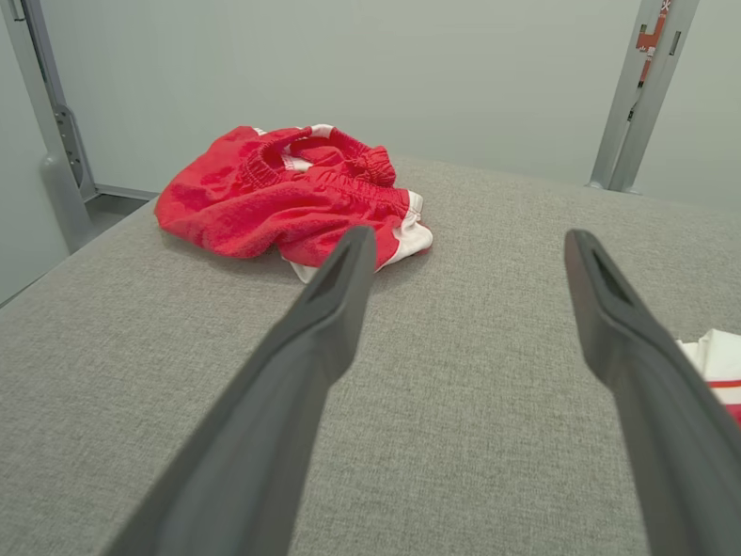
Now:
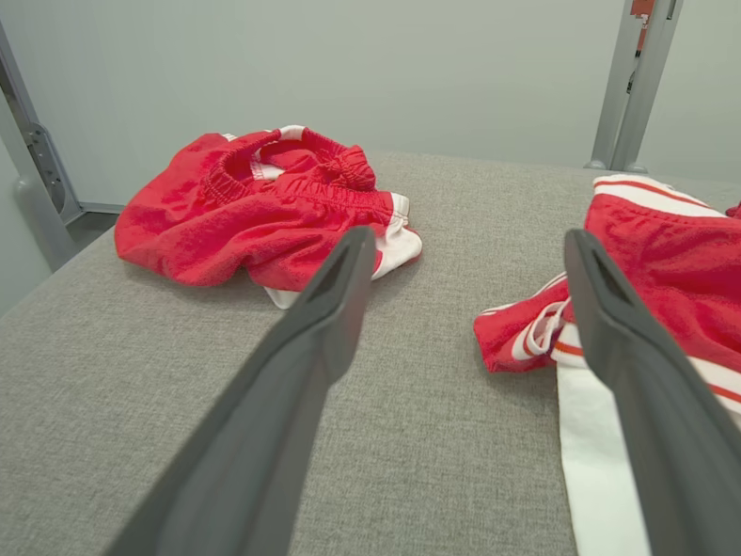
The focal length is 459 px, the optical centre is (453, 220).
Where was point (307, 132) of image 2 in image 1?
[334, 131]
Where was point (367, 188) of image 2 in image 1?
[387, 185]
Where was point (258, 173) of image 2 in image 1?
[289, 164]
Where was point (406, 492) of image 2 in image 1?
[411, 439]
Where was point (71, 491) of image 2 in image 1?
[120, 419]
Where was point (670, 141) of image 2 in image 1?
[666, 169]
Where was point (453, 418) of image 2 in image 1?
[454, 383]
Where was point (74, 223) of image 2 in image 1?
[90, 202]
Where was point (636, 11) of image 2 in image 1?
[641, 44]
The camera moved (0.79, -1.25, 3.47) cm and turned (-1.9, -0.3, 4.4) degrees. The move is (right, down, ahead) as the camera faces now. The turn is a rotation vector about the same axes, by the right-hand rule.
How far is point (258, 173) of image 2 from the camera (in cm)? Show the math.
Same point in image 1: (289, 164)
Lens distortion: small
With the camera's turn undone = (289, 164) rotated by (1.9, 0.3, -4.4) degrees = (287, 161)
Shift in x = 287 - 258 = 29 px
Pixels from centre = 287 - 453 = -166 px
Depth = (focal length * move right - pixels from centre * move ahead) / shift = (459 * 0.79 - (-166) * 3.47) / 29 = (362.61 - (-576.02)) / 29 = 938.63 / 29 = 32.4 cm
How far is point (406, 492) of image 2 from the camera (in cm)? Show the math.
Same point in image 1: (411, 439)
Lens distortion: small
With the camera's turn undone = (411, 439) rotated by (1.9, 0.3, -4.4) degrees = (430, 423)
Shift in y = 423 - 492 = -69 px
Pixels from centre = 423 - 220 = 203 px
Depth = (focal length * move down - pixels from centre * move ahead) / shift = (459 * (-1.25) - 203 * 3.47) / (-69) = (-573.75 - 704.41) / (-69) = -1278.16 / (-69) = 18.5 cm
